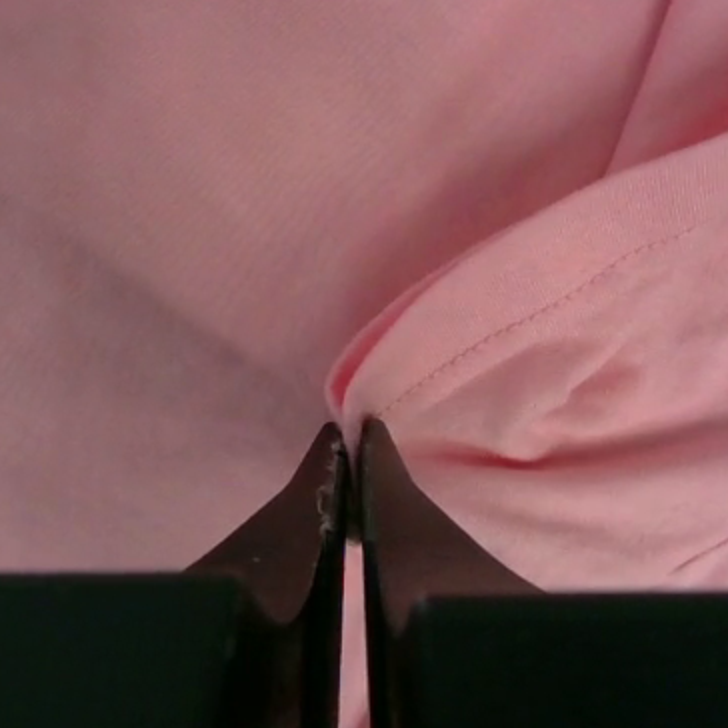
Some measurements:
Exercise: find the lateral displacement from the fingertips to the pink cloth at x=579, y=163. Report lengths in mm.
Right by 44 millimeters
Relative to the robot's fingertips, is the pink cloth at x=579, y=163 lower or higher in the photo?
Higher
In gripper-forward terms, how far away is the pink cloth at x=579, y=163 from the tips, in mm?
39 millimeters
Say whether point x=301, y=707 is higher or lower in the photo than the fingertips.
Lower
